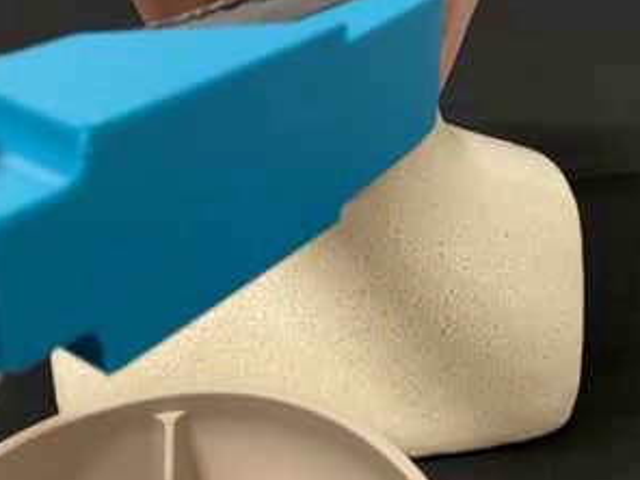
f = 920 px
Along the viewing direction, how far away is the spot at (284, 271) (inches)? Looks like 14.3 inches.
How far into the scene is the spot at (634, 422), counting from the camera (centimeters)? It's roughly 37.2 centimeters from the lens.
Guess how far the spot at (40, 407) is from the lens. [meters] Somewhere near 0.403 meters.
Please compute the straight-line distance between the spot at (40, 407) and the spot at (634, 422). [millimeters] Close to 236 millimeters.
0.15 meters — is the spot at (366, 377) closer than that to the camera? no
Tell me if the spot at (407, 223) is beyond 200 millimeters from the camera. yes
